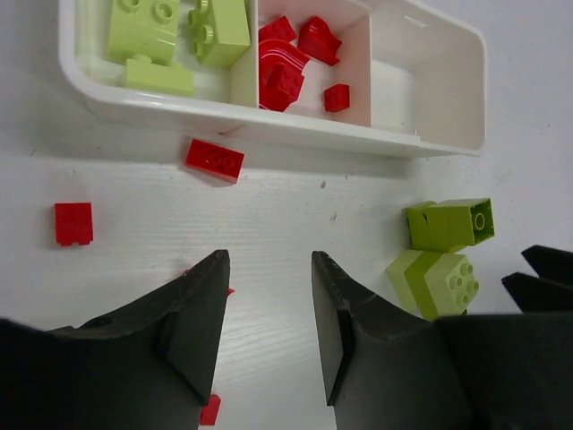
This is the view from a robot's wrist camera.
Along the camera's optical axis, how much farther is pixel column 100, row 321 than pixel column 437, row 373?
around 1.5 inches
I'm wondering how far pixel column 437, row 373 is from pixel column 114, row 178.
around 7.5 inches
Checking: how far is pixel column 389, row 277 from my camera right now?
around 11.9 inches
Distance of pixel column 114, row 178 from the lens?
around 7.5 inches
